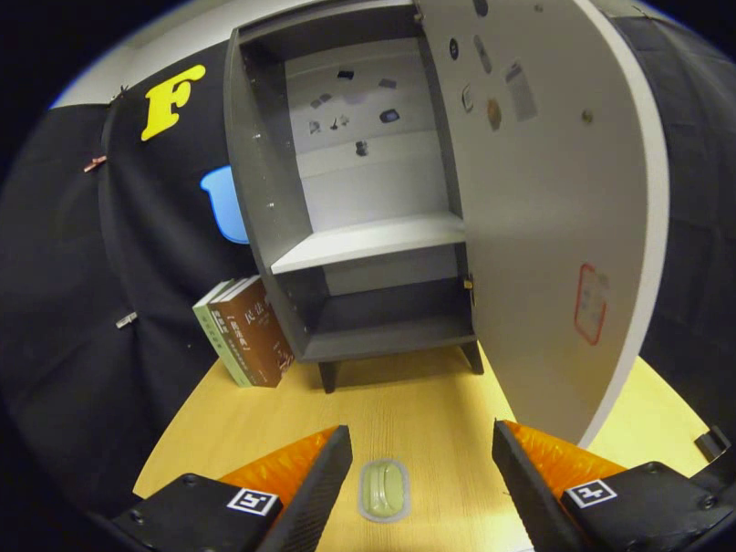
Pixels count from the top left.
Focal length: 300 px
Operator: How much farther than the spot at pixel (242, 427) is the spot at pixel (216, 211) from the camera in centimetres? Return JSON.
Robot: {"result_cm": 33}
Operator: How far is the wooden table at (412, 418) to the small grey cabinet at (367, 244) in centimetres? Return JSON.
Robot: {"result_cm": 37}
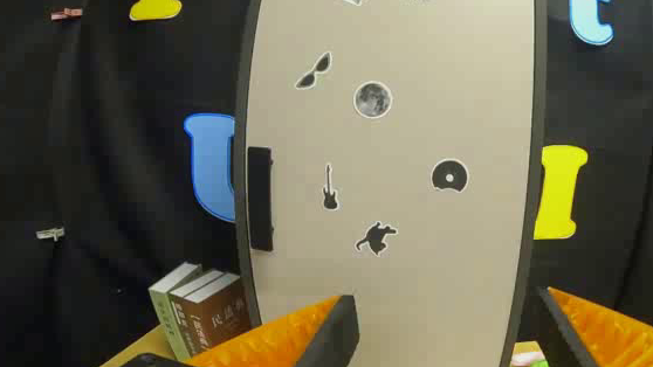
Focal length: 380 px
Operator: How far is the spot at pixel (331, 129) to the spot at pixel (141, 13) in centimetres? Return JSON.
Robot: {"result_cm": 89}
